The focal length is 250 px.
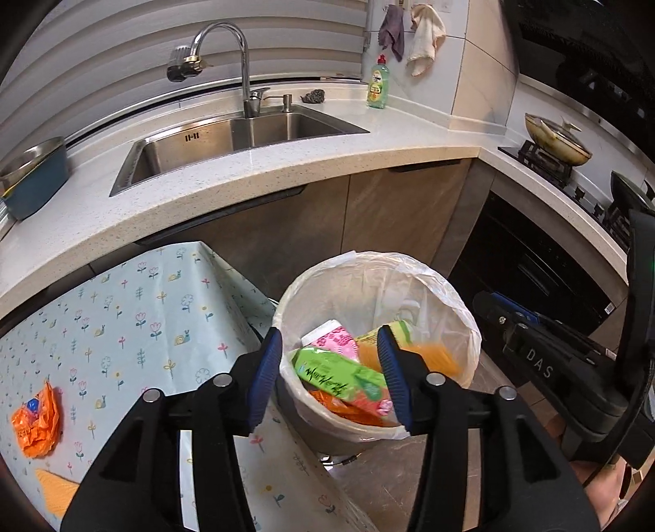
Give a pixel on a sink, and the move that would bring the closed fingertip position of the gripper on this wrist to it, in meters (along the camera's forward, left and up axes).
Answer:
[229, 139], offset (0.578, 0.322, 0.449)

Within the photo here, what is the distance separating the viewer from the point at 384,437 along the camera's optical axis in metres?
0.192

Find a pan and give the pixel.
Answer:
(557, 139)

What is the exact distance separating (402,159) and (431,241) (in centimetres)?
47.0

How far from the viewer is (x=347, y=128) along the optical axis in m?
0.565

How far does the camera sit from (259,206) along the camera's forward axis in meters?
0.408

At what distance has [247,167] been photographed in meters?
0.363

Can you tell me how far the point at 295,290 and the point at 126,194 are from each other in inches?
13.27

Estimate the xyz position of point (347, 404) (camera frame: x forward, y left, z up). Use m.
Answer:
(0.269, -0.023, -0.165)

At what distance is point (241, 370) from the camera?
0.084 meters

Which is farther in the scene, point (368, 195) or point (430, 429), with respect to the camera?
point (368, 195)

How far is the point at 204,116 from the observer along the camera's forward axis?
0.671m

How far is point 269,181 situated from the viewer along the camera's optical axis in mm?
371

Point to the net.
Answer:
(434, 360)

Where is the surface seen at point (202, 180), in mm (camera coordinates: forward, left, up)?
(334, 191, 130)

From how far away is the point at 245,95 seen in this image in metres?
0.608

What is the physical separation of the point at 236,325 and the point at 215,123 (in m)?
0.690

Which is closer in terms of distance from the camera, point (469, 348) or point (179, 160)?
point (469, 348)

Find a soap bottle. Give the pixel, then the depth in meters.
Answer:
(378,84), 0.740 meters

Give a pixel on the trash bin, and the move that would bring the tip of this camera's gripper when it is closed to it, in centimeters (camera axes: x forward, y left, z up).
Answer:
(369, 262), offset (23.7, -6.0, 4.0)

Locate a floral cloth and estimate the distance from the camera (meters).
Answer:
(135, 327), 0.228 meters

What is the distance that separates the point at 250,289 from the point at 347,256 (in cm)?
20.5

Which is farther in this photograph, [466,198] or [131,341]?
[466,198]
